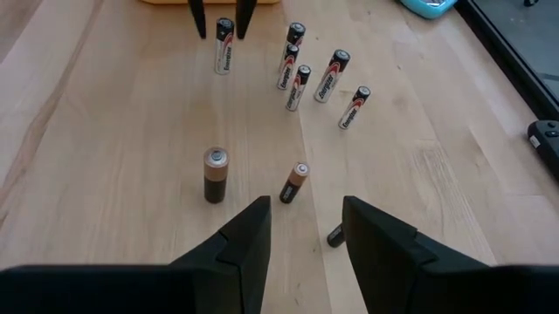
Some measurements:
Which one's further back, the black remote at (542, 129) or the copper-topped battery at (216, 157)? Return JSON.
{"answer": "black remote"}
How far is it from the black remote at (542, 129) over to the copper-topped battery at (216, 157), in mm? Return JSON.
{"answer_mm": 335}
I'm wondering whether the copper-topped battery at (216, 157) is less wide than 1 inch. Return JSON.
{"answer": true}
